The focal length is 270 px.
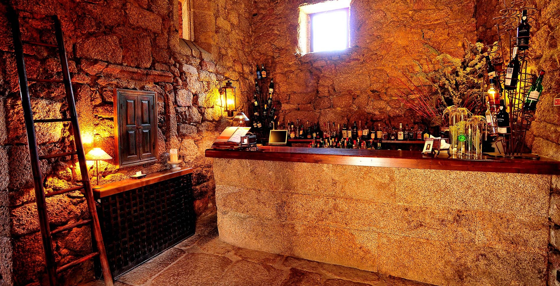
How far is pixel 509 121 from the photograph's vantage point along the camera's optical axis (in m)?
2.14

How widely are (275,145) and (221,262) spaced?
236cm

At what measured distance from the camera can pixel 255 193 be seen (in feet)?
9.10

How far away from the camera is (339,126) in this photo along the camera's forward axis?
453 cm

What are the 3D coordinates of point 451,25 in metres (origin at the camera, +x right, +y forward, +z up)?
(2.44, 3.86, 1.68)

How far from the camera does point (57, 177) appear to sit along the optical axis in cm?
226

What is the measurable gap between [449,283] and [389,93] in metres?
2.83

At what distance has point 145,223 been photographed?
2711 mm

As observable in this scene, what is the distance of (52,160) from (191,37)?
2506 mm

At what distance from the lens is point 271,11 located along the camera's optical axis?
489cm

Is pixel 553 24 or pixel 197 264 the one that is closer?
pixel 553 24

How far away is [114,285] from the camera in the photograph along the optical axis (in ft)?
7.50

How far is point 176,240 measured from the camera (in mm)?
3043

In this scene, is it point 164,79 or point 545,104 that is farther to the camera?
point 164,79

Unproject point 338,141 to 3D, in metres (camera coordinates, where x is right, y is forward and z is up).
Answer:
(0.94, 4.41, 0.02)

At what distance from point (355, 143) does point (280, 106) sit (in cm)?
154

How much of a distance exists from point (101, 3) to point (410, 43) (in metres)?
3.96

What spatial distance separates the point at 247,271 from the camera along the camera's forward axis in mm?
2432

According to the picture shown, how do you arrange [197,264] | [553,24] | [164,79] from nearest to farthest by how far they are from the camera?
[553,24] < [197,264] < [164,79]

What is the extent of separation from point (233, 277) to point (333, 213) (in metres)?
1.04

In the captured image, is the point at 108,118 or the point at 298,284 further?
the point at 108,118

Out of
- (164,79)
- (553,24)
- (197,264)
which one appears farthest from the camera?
(164,79)

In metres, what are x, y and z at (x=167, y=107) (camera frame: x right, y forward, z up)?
(-1.36, 3.28, 0.43)
